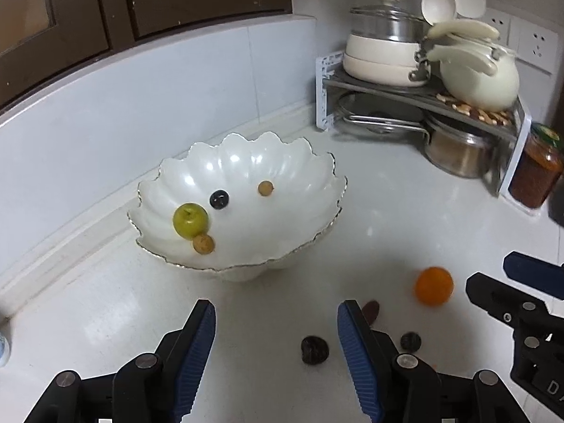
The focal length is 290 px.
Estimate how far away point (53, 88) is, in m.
0.26
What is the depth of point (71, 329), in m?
0.30
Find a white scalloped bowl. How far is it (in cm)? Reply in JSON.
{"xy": [259, 234], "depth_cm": 38.6}
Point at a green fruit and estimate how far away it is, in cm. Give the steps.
Position in the image: (189, 217)
Endpoints: (174, 228), (206, 212)
Apparent size = sqrt((206 - 174)^2 + (228 - 212)^2) = 36 px
Physical size: about 4.7 cm
Depth = focal length * physical size / apparent size = 290 * 4.7 / 36 = 37.9 cm
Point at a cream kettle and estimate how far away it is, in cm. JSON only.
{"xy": [478, 69], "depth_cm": 29.4}
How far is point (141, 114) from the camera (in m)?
0.37
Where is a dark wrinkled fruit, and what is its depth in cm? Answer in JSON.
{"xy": [314, 349], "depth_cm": 25.3}
